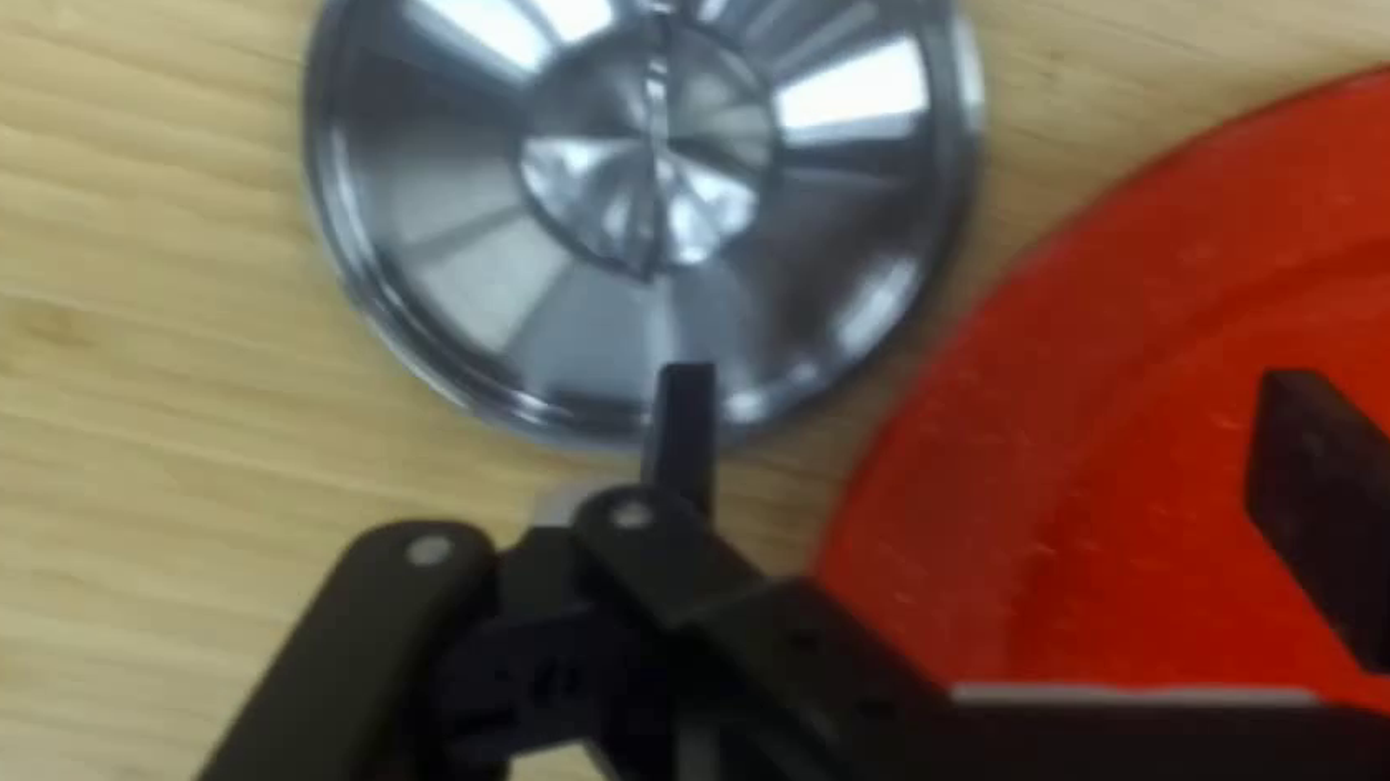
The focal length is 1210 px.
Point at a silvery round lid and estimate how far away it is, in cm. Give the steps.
Pixel: (644, 86)
Opposite edges: (305, 115), (978, 115)
Size in the image = 978 - 305 = 673 px
Real size: about 12.0 cm
Distance from the camera = focal length * real size / size in the image = 1210 * 12.0 / 673 = 21.6 cm
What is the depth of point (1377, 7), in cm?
22.7
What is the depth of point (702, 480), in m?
0.13
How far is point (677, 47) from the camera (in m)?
0.22
